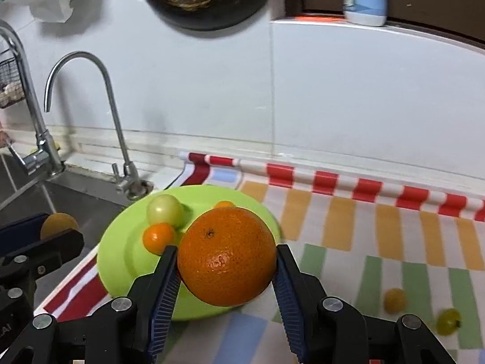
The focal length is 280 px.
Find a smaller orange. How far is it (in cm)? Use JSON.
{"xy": [158, 236], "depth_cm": 30.3}
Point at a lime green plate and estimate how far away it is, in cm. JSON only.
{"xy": [123, 258], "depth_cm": 30.8}
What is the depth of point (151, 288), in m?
0.081
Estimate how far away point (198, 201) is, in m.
0.393
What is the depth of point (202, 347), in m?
0.220
